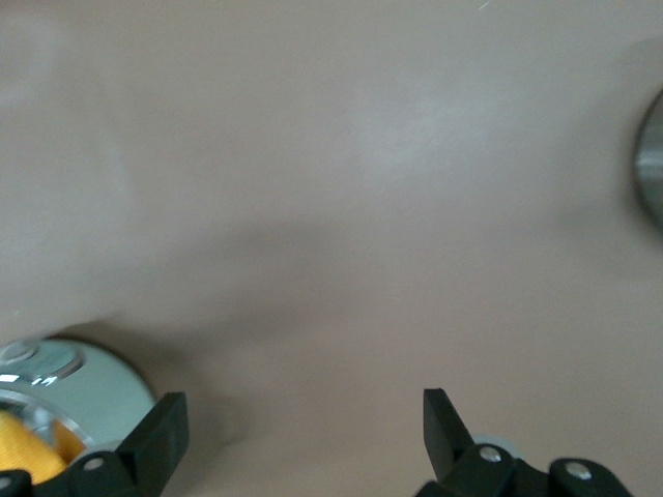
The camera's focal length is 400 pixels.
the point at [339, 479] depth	0.55 meters
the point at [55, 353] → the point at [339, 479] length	0.40 meters
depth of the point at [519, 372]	0.52 meters
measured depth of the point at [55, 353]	0.45 meters
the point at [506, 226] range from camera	0.49 meters
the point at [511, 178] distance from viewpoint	0.48 meters
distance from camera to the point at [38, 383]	0.41 meters
